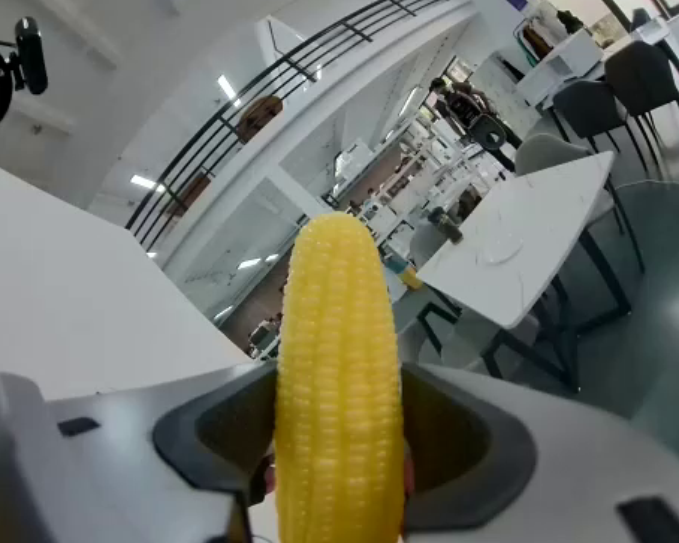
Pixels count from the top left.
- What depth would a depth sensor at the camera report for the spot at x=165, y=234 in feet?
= 9.6
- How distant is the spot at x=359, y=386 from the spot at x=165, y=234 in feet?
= 12.9
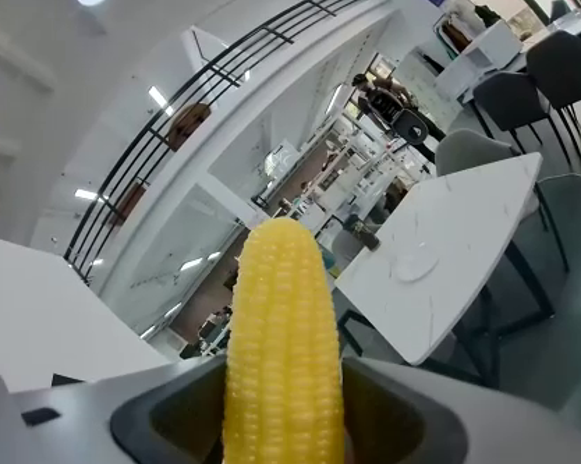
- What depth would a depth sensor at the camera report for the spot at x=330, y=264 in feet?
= 8.6
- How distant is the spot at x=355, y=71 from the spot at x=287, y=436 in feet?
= 22.3
